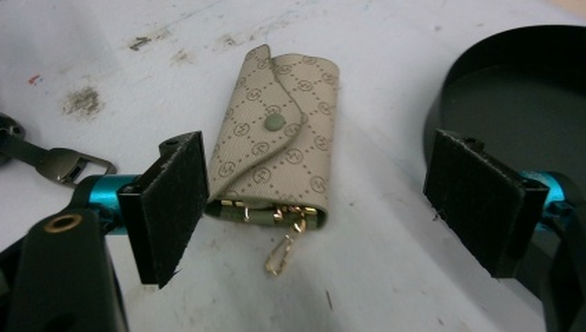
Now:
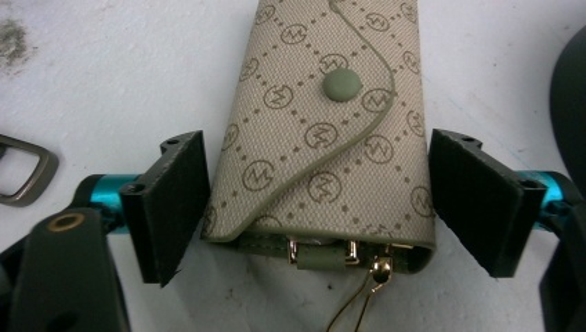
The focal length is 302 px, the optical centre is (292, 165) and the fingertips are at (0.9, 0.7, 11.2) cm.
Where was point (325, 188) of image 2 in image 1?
[262, 176]
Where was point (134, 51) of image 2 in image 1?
[163, 104]
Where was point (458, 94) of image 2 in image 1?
[364, 126]
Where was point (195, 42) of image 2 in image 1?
[201, 97]
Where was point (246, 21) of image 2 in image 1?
[233, 84]
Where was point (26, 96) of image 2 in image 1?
[98, 132]
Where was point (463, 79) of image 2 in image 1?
[369, 117]
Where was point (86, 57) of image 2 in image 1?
[134, 108]
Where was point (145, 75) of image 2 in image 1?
[170, 118]
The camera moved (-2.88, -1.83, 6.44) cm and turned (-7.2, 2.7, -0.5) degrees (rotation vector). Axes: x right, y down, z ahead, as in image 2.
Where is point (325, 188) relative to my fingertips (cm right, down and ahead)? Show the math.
In image 1: (262, 176)
Lens distortion: small
Without the rotation = (262, 176) rotated by (7.2, -2.7, 0.5) degrees = (247, 138)
Parallax in x = 247 − 325 = -78 px
Pixels from centre = 247 − 292 = -45 px
Depth = (focal length × move right − pixels from centre × move ahead) / parallax = (302 × (-2.88) − (-45) × 6.44) / (-78) = (-869.76 − (-289.8)) / (-78) = -579.96 / (-78) = 7.4 cm
Right of the camera = (x − centre x) × depth / focal length = (325 − 292) × 7.4 / 302 = 0.8 cm
Down from the camera = (y − centre y) × depth / focal length = (188 − 165) × 7.4 / 302 = 0.6 cm
From the fingertips = (right, down, depth) − fingertips = (0.8, 0.6, 7.4) − (0.9, 0.7, 11.2) = (-0.1, -0.1, -3.8) cm
Would closing now pinch that exact spot? maybe
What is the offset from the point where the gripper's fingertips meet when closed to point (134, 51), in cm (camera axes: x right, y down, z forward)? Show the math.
In image 1: (163, 104)
Lens distortion: small
Without the rotation = (163, 104) rotated by (7.2, -2.7, 0.5) degrees = (142, 60)
Parallax in y = 60 − 51 = 9 px, too small to triangulate
Estimated depth ≈ 12.7 cm
Right of the camera = (x − centre x) × depth / focal length = (134 − 292) × 12.7 / 302 = -6.6 cm
Down from the camera = (y − centre y) × depth / focal length = (51 − 165) × 12.7 / 302 = -4.8 cm
From the fingertips = (right, down, depth) − fingertips = (-6.6, -4.8, 12.7) − (0.9, 0.7, 11.2) = (-7.5, -5.5, 1.5) cm
Would closing now pinch that exact spot? no
